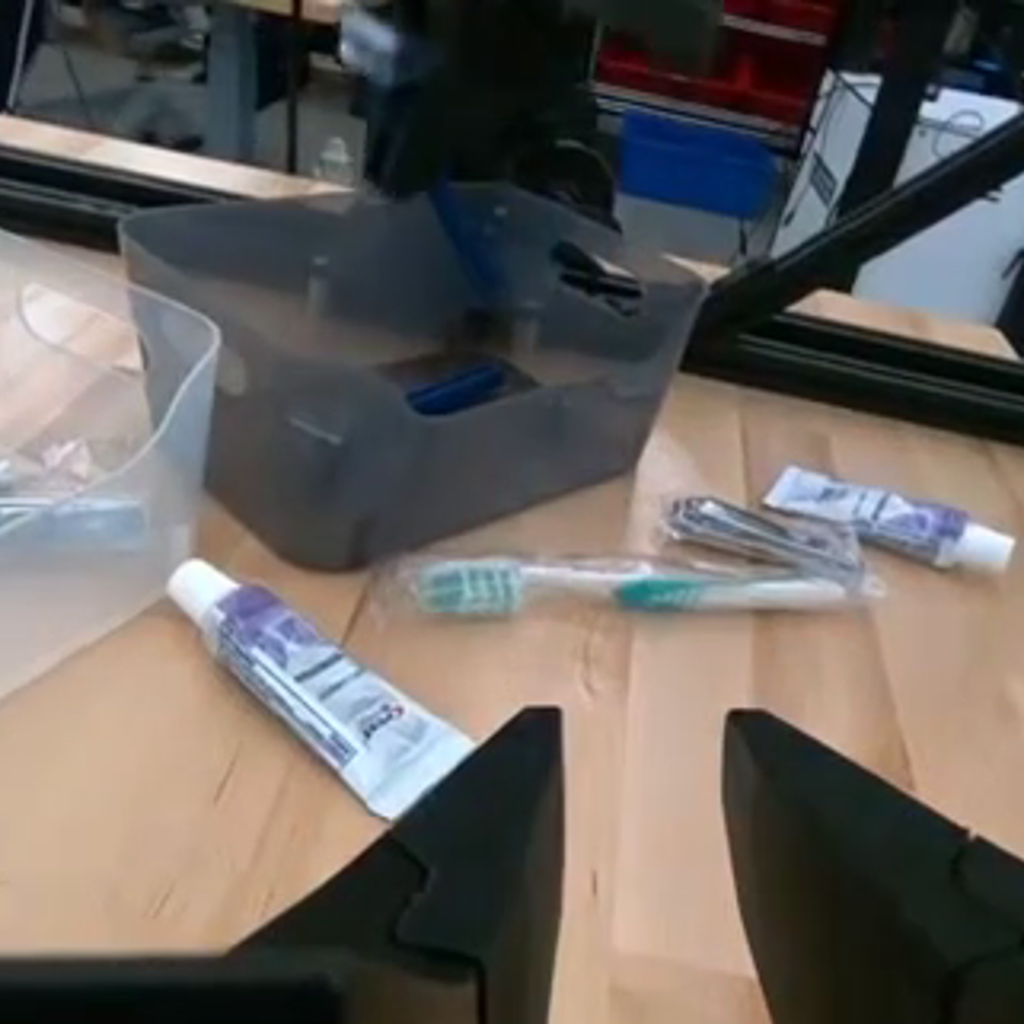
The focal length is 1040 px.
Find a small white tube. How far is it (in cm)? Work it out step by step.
Position in the image: (917, 527)
Edges: (779, 482), (1009, 559)
Size in the image = √((1009 − 779)² + (559 − 482)²) = 243 px
Real size ≈ 9.9 cm
Depth = focal length × real size ÷ size in the image = 1040 × 9.9 ÷ 243 = 42.4 cm
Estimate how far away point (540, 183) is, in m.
0.49
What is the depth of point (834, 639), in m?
0.38
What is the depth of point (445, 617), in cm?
34.4
